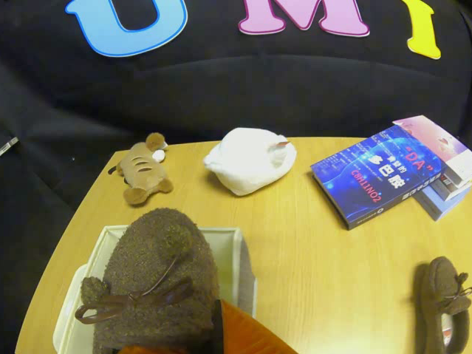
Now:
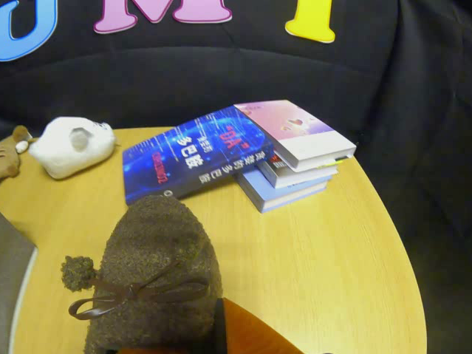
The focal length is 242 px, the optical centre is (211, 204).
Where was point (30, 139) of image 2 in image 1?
[166, 148]
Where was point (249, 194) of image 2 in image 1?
[425, 206]
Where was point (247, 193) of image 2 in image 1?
[423, 205]
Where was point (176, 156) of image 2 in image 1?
[378, 175]
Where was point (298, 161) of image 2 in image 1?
[461, 180]
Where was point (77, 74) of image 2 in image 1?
[220, 77]
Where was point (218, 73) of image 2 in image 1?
[362, 85]
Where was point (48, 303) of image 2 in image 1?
[290, 329]
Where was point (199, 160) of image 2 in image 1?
[400, 180]
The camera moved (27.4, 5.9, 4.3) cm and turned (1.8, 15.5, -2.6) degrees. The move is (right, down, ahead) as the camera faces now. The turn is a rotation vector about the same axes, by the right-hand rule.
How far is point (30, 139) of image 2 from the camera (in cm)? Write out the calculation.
Match in image 1: (166, 148)
Lens distortion: too large to triangulate
Depth: about 60.3 cm
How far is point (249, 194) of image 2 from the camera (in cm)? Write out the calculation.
Match in image 1: (425, 206)
Lens distortion: too large to triangulate
Depth: about 42.6 cm
